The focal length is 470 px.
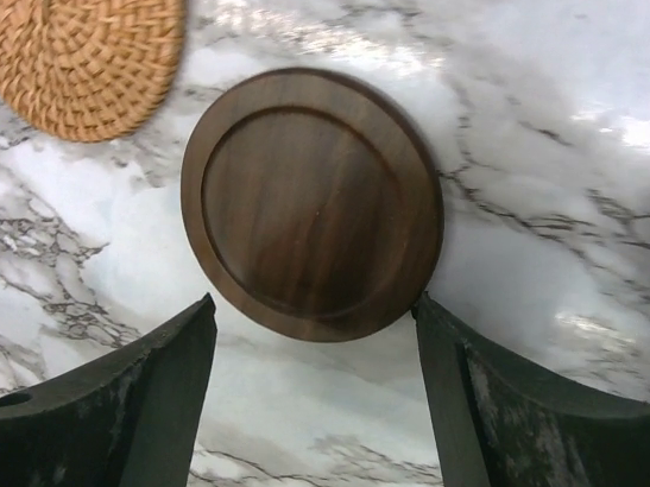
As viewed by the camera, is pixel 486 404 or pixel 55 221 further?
pixel 55 221

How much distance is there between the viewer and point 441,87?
0.13 m

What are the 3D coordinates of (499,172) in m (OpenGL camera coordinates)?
(0.049, 0.020, -0.129)

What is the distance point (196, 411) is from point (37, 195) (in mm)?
129

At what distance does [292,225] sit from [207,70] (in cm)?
5.6

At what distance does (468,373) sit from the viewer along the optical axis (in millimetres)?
91

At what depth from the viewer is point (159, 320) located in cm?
19.6

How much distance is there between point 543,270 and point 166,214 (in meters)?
0.13

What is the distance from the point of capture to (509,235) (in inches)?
5.25

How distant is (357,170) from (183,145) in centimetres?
6.4

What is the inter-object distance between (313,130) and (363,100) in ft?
0.06

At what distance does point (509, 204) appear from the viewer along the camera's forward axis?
131mm

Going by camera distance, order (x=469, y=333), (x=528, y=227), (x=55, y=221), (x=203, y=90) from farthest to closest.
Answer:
1. (x=55, y=221)
2. (x=203, y=90)
3. (x=528, y=227)
4. (x=469, y=333)

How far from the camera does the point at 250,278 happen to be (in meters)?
0.17

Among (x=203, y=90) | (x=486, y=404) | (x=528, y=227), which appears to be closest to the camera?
(x=486, y=404)

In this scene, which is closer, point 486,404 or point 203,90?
point 486,404

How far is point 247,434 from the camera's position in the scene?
0.660 feet

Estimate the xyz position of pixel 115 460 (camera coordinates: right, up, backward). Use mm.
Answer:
(-37, -38, -81)

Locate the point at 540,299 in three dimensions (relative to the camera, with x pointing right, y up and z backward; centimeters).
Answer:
(6.4, -1.7, -13.7)

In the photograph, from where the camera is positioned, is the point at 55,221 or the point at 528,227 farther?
the point at 55,221

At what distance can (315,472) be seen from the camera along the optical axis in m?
0.19

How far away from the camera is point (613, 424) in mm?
44

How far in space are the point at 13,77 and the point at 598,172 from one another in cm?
19.9
